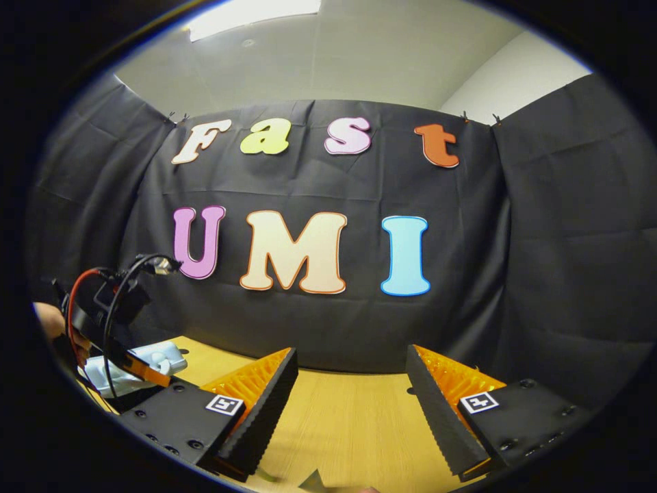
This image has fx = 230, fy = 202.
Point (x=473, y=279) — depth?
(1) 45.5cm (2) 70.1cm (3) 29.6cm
(2)
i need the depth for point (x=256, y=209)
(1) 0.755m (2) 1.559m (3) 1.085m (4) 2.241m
(1)
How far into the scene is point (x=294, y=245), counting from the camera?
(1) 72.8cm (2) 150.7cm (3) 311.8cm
(1)
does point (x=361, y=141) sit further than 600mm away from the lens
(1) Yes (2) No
(1)
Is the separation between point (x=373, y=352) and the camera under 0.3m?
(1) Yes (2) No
(2)
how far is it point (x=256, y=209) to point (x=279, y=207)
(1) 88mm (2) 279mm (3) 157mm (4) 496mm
(1)
